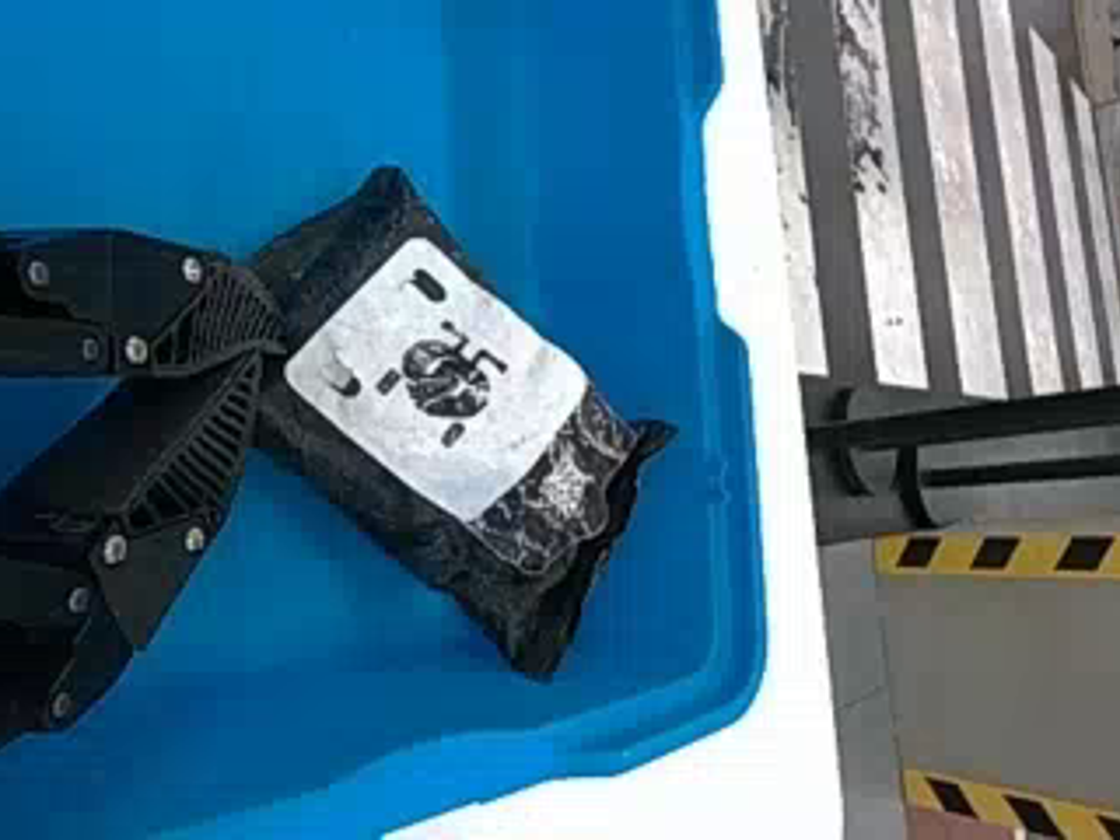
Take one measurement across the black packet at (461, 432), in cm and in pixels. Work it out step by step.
Actual span ≈ 13.0 cm
Edges: (266, 247), (601, 565)
Span in pixels = √((601 - 266)² + (565 - 247)²) = 462 px
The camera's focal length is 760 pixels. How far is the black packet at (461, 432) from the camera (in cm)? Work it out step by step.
Depth = focal length · actual span / span in pixels = 760 · 13.0 / 462 = 21.4 cm
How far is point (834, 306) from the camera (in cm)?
218.6
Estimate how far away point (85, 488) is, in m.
0.133
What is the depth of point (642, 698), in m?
0.208
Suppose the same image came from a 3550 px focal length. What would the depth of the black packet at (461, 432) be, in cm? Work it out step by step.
Depth = focal length · actual span / span in pixels = 3550 · 13.0 / 462 = 99.9 cm
